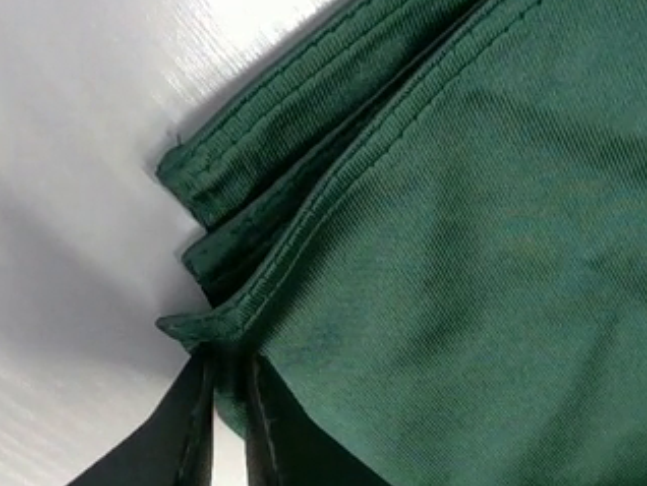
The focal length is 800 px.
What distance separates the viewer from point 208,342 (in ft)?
0.481

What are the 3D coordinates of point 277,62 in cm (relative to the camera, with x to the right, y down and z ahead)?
(-0.7, -2.8, 12.6)

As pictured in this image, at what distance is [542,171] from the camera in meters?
0.150

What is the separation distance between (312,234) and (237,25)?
0.039 meters

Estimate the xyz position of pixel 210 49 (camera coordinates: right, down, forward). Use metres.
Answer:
(-0.017, -0.029, 0.122)

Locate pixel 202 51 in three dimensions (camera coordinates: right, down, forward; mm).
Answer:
(-19, -29, 122)

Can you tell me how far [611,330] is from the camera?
0.561 ft

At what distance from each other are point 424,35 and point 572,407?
90mm

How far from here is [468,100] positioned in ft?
0.463

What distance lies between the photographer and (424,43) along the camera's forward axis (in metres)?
0.135

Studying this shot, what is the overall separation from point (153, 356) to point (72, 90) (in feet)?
0.172

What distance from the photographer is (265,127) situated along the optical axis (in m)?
0.132

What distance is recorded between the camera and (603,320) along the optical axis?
169 mm

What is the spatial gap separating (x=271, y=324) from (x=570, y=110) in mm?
65

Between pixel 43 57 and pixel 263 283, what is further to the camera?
pixel 263 283

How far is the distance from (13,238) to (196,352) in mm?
39

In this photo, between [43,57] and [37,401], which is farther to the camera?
[37,401]

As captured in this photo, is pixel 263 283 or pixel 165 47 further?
pixel 263 283

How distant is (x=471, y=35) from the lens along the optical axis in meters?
0.134

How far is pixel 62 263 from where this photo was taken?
0.133m

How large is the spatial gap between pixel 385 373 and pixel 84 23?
3.46 inches
